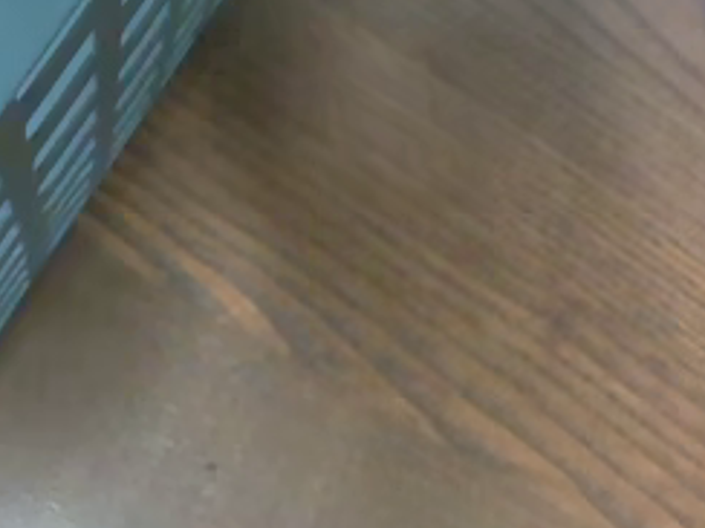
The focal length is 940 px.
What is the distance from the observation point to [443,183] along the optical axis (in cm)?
41.8

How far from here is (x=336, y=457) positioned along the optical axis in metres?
0.38

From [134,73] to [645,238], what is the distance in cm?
25.4

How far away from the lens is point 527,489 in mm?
393

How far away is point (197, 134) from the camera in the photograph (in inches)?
15.76

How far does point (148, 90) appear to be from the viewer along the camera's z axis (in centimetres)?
32.4

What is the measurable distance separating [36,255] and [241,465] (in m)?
0.13

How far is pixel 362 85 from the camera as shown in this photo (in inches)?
16.57

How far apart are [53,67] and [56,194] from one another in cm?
9.4

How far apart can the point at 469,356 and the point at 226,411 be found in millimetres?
106

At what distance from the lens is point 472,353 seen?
0.40 metres

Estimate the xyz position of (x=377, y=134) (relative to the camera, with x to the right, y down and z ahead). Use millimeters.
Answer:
(10, -55, 417)

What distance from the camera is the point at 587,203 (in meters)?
0.43

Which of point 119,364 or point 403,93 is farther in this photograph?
point 403,93

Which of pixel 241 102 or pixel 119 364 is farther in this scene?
pixel 241 102

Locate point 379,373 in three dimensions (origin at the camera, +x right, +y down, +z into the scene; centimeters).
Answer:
(1.1, 4.6, 39.2)

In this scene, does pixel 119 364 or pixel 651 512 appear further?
pixel 651 512

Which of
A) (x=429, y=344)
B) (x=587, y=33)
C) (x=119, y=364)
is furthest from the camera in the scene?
(x=587, y=33)

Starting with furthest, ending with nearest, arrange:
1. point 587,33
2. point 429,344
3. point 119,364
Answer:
point 587,33 > point 429,344 > point 119,364

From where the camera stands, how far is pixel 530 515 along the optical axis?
15.38 inches

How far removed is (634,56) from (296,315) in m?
0.20

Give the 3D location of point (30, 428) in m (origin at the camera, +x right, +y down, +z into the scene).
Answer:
(-0.127, 0.064, 0.359)

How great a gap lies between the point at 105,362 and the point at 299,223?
99 mm
